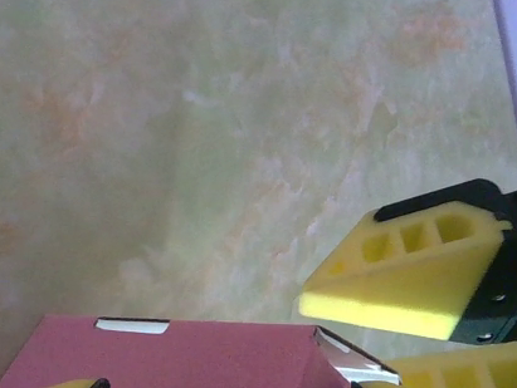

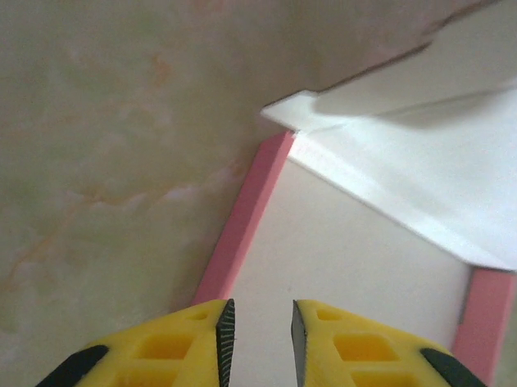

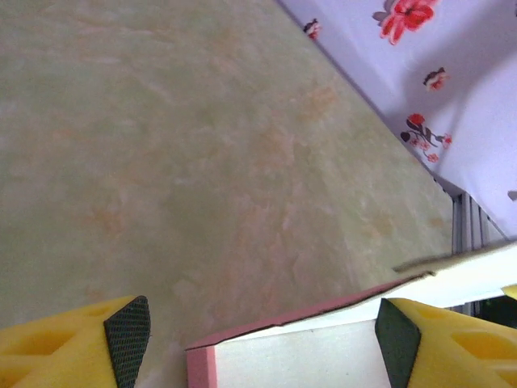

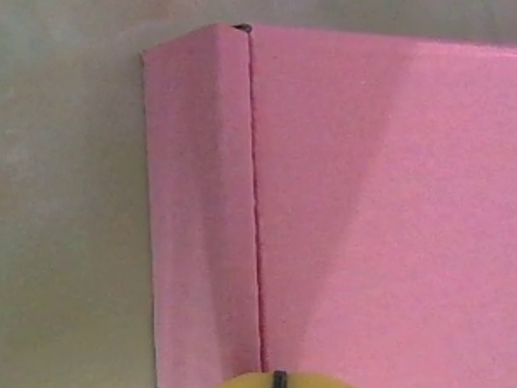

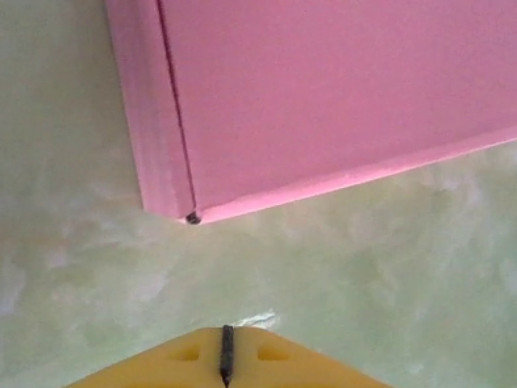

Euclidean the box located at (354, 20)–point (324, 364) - 4.1 inches
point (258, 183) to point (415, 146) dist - 2.3 inches
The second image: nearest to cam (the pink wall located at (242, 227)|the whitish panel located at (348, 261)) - The pink wall
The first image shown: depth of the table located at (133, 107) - 8.4 inches
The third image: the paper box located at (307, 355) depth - 9.7 inches
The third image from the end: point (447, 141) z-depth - 26.0 inches
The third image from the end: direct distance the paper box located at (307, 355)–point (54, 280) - 7.3 inches
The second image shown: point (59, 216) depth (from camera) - 5.2 inches
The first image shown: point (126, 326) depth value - 5.2 inches
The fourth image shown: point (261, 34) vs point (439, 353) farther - Point (439, 353)
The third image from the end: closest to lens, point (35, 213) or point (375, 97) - Point (35, 213)
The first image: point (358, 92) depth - 13.6 inches
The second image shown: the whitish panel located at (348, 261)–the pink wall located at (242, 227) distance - 3.2 inches
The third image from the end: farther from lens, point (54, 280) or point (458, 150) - Point (458, 150)
